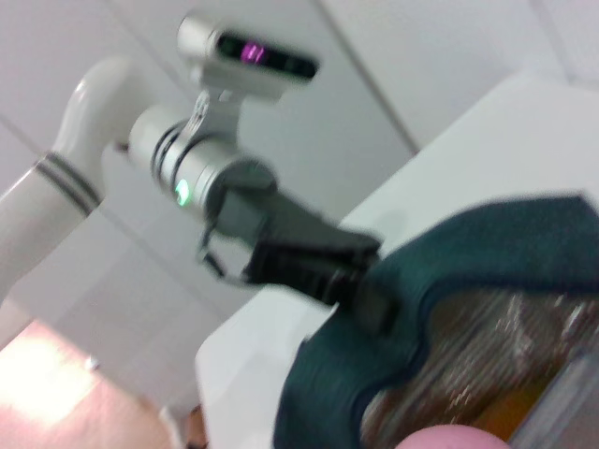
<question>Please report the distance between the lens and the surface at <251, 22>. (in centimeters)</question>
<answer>about 123.8 centimeters</answer>
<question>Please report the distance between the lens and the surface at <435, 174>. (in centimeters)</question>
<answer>about 72.2 centimeters</answer>
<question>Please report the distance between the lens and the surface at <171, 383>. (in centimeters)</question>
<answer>about 171.3 centimeters</answer>
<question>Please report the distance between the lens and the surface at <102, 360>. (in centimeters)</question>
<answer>about 162.1 centimeters</answer>
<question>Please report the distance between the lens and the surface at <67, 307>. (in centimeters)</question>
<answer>about 151.0 centimeters</answer>
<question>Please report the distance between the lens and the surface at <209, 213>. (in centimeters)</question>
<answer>about 41.1 centimeters</answer>
